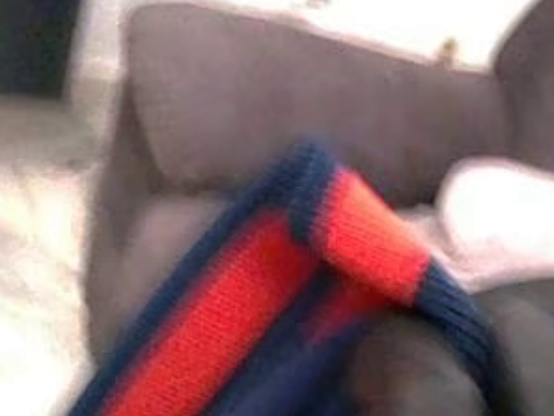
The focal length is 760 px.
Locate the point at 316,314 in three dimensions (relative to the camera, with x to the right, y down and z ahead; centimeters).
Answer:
(0.5, 1.4, 9.5)

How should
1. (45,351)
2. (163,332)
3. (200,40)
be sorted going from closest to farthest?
(163,332)
(200,40)
(45,351)

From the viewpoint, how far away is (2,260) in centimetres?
126.3

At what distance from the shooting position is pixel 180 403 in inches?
4.12

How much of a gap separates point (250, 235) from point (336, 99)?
0.812 meters

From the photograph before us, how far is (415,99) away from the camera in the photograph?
3.111 ft

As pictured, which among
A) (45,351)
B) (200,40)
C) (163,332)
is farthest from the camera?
(45,351)

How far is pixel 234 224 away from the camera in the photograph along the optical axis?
10.0cm

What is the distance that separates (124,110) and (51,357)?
1.460 ft

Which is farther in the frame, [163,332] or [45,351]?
[45,351]

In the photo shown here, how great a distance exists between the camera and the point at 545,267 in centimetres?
69.3

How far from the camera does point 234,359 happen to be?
102 mm

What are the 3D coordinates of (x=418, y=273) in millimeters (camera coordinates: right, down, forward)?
(16, 7, 83)

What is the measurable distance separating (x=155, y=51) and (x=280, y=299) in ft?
2.575

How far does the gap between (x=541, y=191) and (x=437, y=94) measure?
26.7 centimetres

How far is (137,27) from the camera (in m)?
0.868

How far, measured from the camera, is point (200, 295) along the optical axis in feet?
0.333

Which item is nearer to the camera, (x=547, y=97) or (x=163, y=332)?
(x=163, y=332)

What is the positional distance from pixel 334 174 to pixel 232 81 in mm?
780

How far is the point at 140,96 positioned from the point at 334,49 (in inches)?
9.67

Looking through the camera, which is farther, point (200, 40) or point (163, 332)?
point (200, 40)

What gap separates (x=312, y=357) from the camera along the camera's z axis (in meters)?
0.090

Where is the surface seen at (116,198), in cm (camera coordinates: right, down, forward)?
(-18.0, -0.9, 88.8)
